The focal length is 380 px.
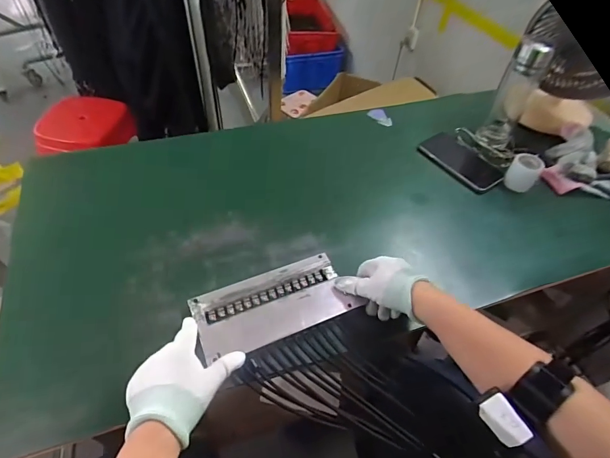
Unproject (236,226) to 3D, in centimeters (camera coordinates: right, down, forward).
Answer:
(-10.8, -0.4, 59.2)

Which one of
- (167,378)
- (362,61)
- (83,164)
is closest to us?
(167,378)

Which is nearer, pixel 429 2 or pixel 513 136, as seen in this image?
pixel 513 136

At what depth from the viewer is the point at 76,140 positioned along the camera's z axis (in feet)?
4.139

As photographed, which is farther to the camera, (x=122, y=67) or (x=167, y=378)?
(x=122, y=67)

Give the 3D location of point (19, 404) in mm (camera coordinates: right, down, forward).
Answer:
(-311, 190, 409)

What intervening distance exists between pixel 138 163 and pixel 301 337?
1.466 ft

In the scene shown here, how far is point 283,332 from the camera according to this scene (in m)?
0.466

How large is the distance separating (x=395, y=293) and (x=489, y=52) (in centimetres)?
126.0

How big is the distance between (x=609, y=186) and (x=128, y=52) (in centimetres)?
115.4

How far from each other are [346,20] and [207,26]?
1.462 metres

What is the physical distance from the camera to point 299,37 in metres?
2.163

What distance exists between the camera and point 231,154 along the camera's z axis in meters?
0.693

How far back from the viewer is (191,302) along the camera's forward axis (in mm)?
491

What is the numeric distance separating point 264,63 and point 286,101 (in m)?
0.698

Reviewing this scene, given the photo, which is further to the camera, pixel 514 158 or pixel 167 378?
pixel 514 158

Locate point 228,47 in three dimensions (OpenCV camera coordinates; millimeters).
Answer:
(-212, -499, 1036)

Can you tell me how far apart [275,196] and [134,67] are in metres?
0.684

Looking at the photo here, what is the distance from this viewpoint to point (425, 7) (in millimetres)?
1580

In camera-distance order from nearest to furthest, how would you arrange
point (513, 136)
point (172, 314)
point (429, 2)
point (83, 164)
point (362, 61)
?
point (172, 314), point (83, 164), point (513, 136), point (429, 2), point (362, 61)

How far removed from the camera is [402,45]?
1.745m

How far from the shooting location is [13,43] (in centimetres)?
213.2

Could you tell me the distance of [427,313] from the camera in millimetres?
450
